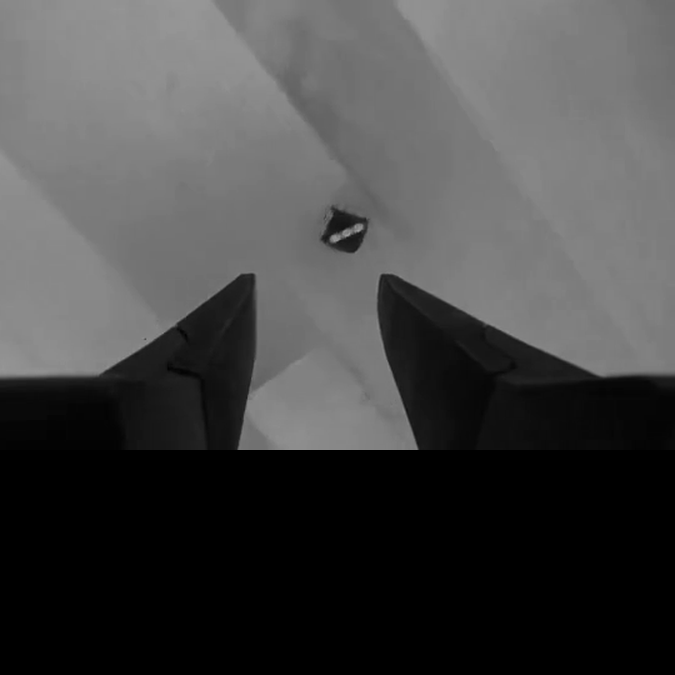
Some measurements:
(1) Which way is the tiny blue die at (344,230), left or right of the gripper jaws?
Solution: Right.
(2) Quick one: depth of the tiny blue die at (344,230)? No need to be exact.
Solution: 15 cm.
